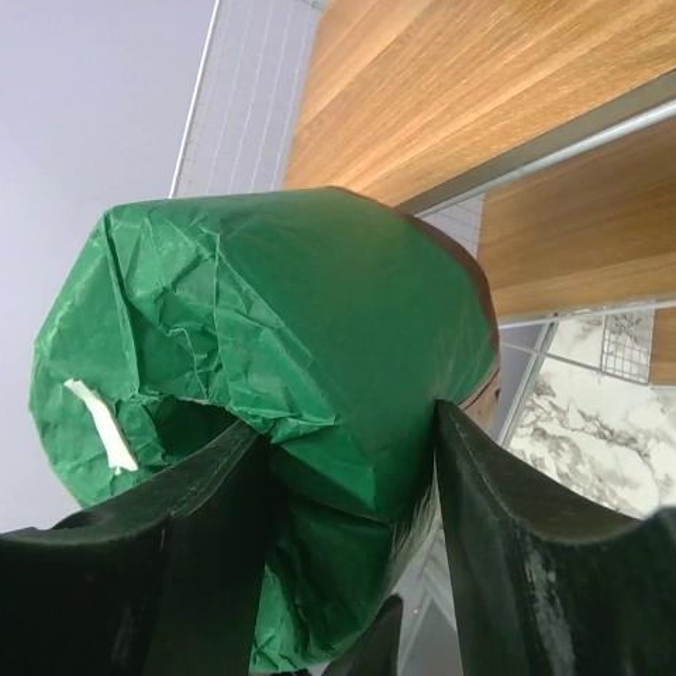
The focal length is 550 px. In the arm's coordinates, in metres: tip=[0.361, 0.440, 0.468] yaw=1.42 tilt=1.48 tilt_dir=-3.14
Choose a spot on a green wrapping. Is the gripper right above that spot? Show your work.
Green wrapping: pixel (300, 313)
Where the gripper would land: (358, 414)
Gap right in the image ≈ 0.033 m, ignoring height (the point only appears left of the landing spot because of the viewpoint)
Gap up in the image ≈ 0.004 m
Image right, in the arm's axes = (cos(yaw), sin(yaw)) = (cos(1.42), sin(1.42)) = (0.150, 0.989)
Image up, in the arm's axes = (-sin(yaw), cos(yaw)) = (-0.989, 0.150)
Move = gap right · image right + gap up · image up = 0.033 · (0.150, 0.989) + 0.004 · (-0.989, 0.150) = (0.001, 0.033) m
Goal = tip + move = (0.361, 0.440) + (0.001, 0.033) = (0.362, 0.473) m
Distance to move = √(0.001² + 0.033²) = 0.033 m
Lined up (within 0.02 m)? 0.033 ≥ 0.02, so no
